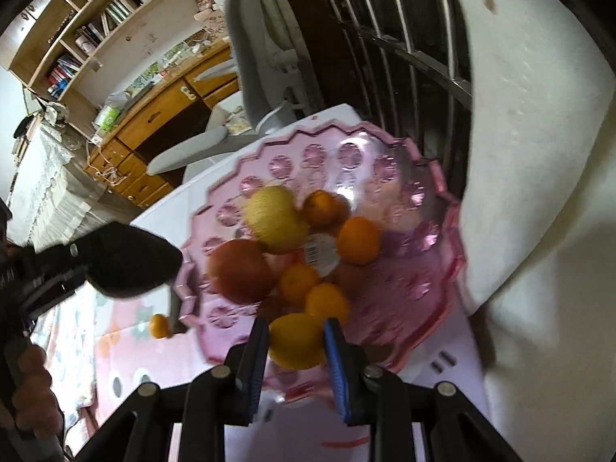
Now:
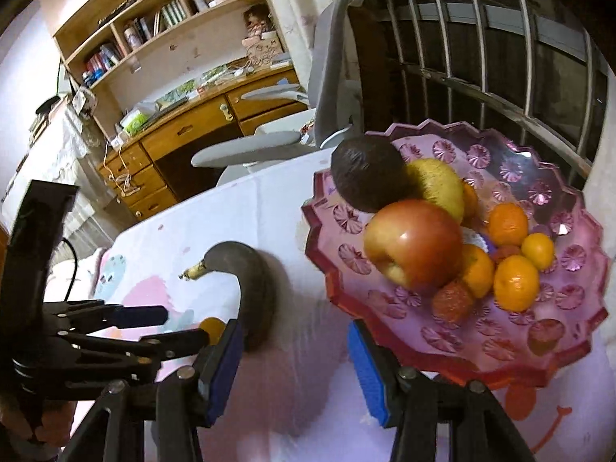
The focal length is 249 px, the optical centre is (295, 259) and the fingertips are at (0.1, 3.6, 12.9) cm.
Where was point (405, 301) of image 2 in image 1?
[242, 310]
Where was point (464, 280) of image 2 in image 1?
[281, 298]
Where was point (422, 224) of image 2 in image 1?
[227, 269]
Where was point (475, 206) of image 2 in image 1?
[335, 214]
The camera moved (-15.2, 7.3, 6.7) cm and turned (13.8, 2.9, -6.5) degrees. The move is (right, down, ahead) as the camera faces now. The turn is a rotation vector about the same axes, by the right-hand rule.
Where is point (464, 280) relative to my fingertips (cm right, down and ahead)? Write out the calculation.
In image 1: (281, 298)
Lens distortion: too large to triangulate
Depth by eye ≈ 14.6 cm
Right of the camera ≈ 11.9 cm
Down from the camera ≈ 1.5 cm
From the fingertips = (right, down, depth) − fingertips = (11.9, 1.5, 14.6) − (0.1, 3.6, 12.9) = (11.8, -2.1, 1.7) cm
Is that point where the fingertips would close? no
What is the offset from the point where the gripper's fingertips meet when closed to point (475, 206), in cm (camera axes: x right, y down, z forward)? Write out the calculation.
In image 1: (335, 214)
Lens distortion: too large to triangulate
Depth by eye ≈ 19.6 cm
Right of the camera ≈ 17.9 cm
Down from the camera ≈ -5.3 cm
From the fingertips = (right, down, depth) − fingertips = (17.9, -5.3, 19.6) − (0.1, 3.6, 12.9) = (17.8, -8.9, 6.7) cm
Is that point where the fingertips would close? no
